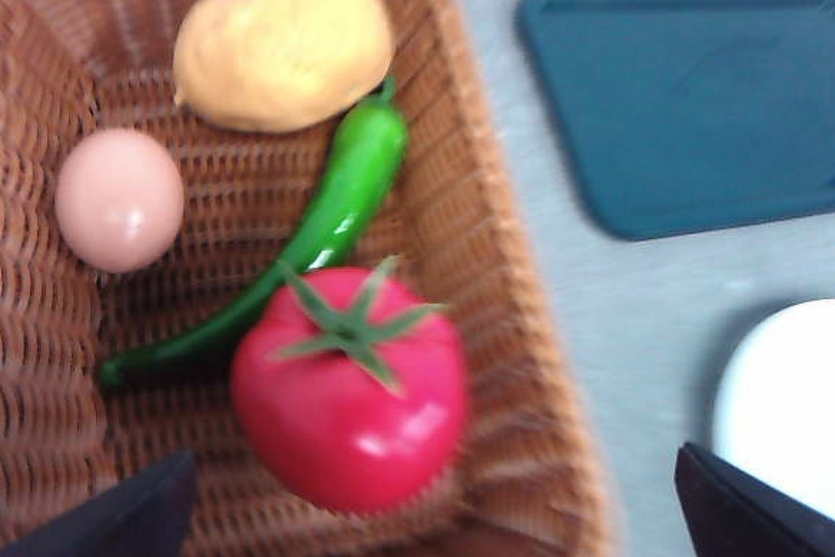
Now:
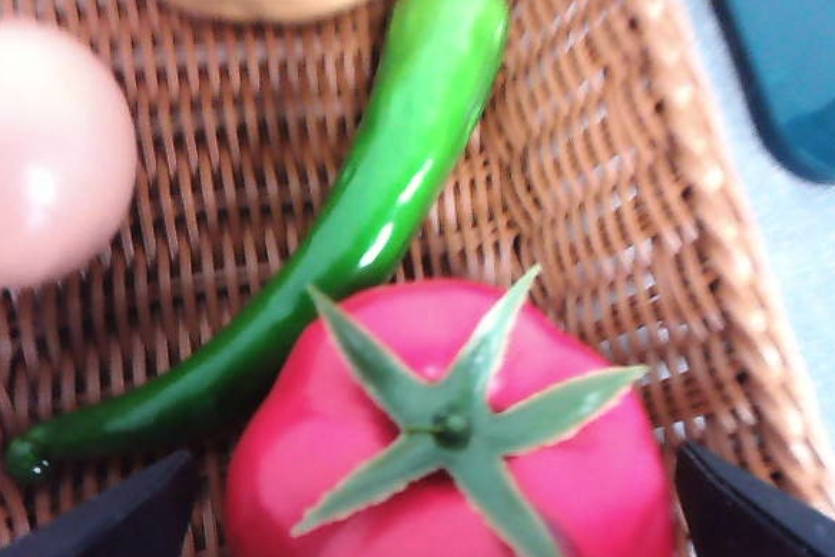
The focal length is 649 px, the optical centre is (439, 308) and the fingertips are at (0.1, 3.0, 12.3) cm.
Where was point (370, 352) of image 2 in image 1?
[309, 295]
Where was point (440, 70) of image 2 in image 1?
[362, 161]
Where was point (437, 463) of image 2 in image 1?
[338, 345]
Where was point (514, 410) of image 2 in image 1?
[380, 324]
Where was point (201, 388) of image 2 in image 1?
[216, 332]
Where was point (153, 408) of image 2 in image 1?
[188, 343]
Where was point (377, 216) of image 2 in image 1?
[321, 241]
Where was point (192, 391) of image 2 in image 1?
[211, 333]
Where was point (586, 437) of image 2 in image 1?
[417, 338]
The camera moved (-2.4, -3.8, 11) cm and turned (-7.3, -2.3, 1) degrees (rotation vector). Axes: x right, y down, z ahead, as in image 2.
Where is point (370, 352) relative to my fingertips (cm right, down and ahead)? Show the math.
In image 1: (309, 295)
Lens distortion: small
Corrected for the turn = (309, 295) rotated by (7.3, 2.3, -1) degrees = (334, 214)
Parallax in y = 214 − 352 = -138 px
Pixels from centre = 214 − 308 = -94 px
Depth = (focal length × move down − pixels from centre × move ahead) ÷ parallax = (649 × (-3.8) − (-94) × 11) ÷ (-138) = (-2466.2 − (-1034)) ÷ (-138) = -1432.2 ÷ (-138) = 10.4 cm
Right of the camera = (x − centre x) × depth ÷ focal length = (370 − 439) × 10.4 ÷ 649 = -1.1 cm
Down from the camera = (y − centre y) × depth ÷ focal length = (352 − 308) × 10.4 ÷ 649 = 0.7 cm
Offset = (right, down, depth) − fingertips = (-1.1, 0.7, 10.4) − (0.1, 3.0, 12.3) = (-1.2, -2.3, -1.9) cm
Between the fingers? no
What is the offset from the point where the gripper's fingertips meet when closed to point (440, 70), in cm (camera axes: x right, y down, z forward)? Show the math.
In image 1: (362, 161)
Lens distortion: small
Corrected for the turn = (362, 161) rotated by (7.3, 2.3, -1) degrees = (383, 73)
Parallax in x = 383 − 440 = -57 px
Pixels from centre = 383 − 439 = -56 px
Depth = (focal length × move right − pixels from centre × move ahead) ÷ parallax = (649 × (-2.4) − (-56) × 11) ÷ (-57) = (-1557.6 − (-616)) ÷ (-57) = -941.6 ÷ (-57) = 16.5 cm
Right of the camera = (x − centre x) × depth ÷ focal length = (440 − 439) × 16.5 ÷ 649 = 0.0 cm
Down from the camera = (y − centre y) × depth ÷ focal length = (70 − 308) × 16.5 ÷ 649 = -6.1 cm
Offset = (right, down, depth) − fingertips = (0.0, -6.1, 16.5) − (0.1, 3.0, 12.3) = (-0.1, -9.1, 4.2) cm
Between the fingers? no
